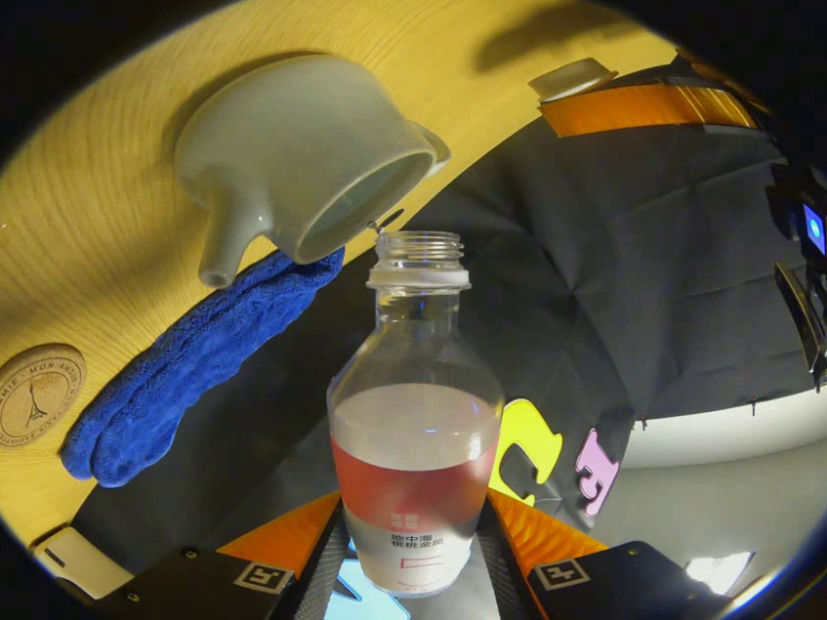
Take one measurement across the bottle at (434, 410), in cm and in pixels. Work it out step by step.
True size: about 5.1 cm
Edge pixels: (329, 423), (503, 402)
Size in pixels = sqrt((503 - 329)^2 + (423 - 402)^2) = 175 px
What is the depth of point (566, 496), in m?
0.748
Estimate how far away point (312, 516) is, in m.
0.103
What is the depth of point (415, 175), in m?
0.092
